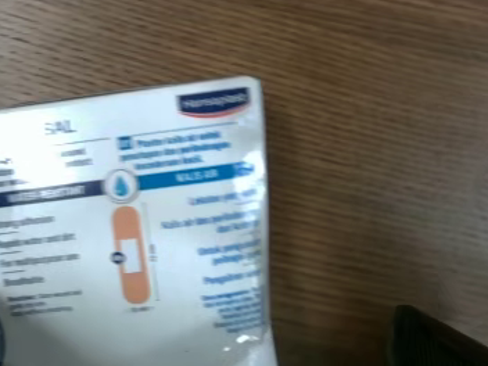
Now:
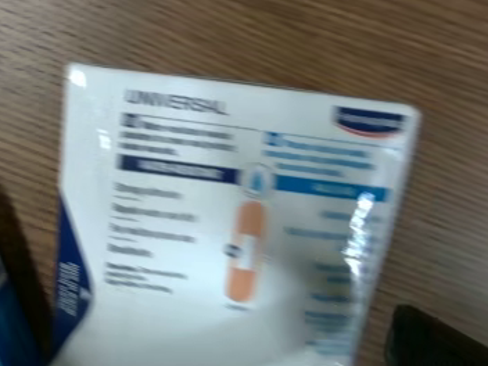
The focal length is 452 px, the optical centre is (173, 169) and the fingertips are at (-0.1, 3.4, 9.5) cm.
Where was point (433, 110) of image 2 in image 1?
[312, 47]
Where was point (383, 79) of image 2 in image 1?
[259, 22]
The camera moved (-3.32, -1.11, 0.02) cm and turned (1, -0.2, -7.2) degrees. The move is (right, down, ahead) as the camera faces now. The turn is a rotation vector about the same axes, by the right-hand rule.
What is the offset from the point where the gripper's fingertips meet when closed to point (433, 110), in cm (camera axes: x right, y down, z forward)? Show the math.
In image 1: (312, 47)
Lens distortion: small
With the camera's turn undone = (312, 47) rotated by (-1, 0.2, 7.2) degrees = (327, 74)
Disparity in x = 327 − 433 = -106 px
Pixels from centre = 327 − 173 = 154 px
Depth = (focal length × move right − pixels from centre × move ahead) ÷ disparity = (452 × (-3.32) − 154 × 0.02) ÷ (-106) = (-1500.64 − 3.08) ÷ (-106) = -1503.72 ÷ (-106) = 14.2 cm
Right of the camera = (x − centre x) × depth ÷ focal length = (433 − 173) × 14.2 ÷ 452 = 8.2 cm
Down from the camera = (y − centre y) × depth ÷ focal length = (110 − 169) × 14.2 ÷ 452 = -1.9 cm
Offset = (right, down, depth) − fingertips = (8.2, -1.9, 14.2) − (-0.1, 3.4, 9.5) = (8.3, -5.3, 4.7) cm
Between the fingers? no
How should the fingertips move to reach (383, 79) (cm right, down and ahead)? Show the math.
In image 1: (259, 22)
Lens distortion: small
With the camera's turn undone = (259, 22) rotated by (-1, 0.2, 7.2) degrees = (277, 43)
Disparity in x = 277 − 383 = -106 px
Pixels from centre = 277 − 173 = 104 px
Depth = (focal length × move right − pixels from centre × move ahead) ÷ disparity = (452 × (-3.32) − 104 × 0.02) ÷ (-106) = (-1500.64 − 2.08) ÷ (-106) = -1502.72 ÷ (-106) = 14.2 cm
Right of the camera = (x − centre x) × depth ÷ focal length = (383 − 173) × 14.2 ÷ 452 = 6.6 cm
Down from the camera = (y − centre y) × depth ÷ focal length = (79 − 169) × 14.2 ÷ 452 = -2.8 cm
Offset = (right, down, depth) − fingertips = (6.6, -2.8, 14.2) − (-0.1, 3.4, 9.5) = (6.7, -6.2, 4.7) cm
Between the fingers? no
